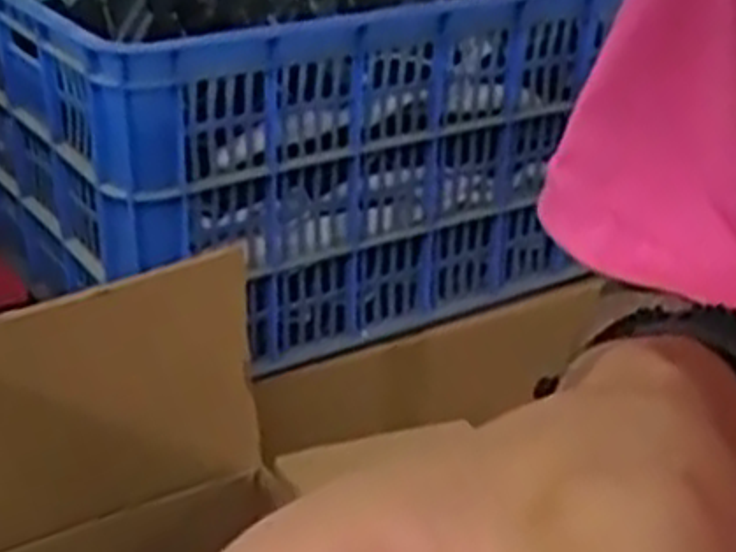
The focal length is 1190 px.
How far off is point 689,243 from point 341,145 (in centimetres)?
60.9

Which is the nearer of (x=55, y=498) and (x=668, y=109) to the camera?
(x=668, y=109)

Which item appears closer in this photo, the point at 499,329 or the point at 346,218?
the point at 346,218

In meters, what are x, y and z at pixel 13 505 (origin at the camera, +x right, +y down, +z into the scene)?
(-0.237, 0.153, 0.789)

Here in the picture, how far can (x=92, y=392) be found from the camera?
2.572 feet

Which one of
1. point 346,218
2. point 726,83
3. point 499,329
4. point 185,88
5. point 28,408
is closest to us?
point 726,83

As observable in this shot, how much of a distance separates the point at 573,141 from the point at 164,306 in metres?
0.458

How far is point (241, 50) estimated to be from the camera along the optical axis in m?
0.863

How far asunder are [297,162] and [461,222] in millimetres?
186

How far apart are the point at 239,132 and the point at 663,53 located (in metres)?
0.566

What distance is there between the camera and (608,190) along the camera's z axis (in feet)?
1.245

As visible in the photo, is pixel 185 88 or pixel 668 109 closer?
pixel 668 109

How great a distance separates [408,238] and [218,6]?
0.274 m

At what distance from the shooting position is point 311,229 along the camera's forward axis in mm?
974

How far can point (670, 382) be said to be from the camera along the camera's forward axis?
220 mm

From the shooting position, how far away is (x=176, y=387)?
824 mm

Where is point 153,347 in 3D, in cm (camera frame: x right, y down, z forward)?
(-14.4, 4.8, 79.7)

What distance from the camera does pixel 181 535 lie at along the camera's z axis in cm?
87.3

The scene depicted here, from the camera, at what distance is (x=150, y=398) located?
81.2 centimetres

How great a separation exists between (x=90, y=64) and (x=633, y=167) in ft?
1.865

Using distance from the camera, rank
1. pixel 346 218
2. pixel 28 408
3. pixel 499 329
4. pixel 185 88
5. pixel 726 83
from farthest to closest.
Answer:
pixel 499 329, pixel 346 218, pixel 185 88, pixel 28 408, pixel 726 83

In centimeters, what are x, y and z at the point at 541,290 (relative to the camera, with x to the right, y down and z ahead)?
(16.5, 1.4, 113.2)

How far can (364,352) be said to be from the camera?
41.22 inches
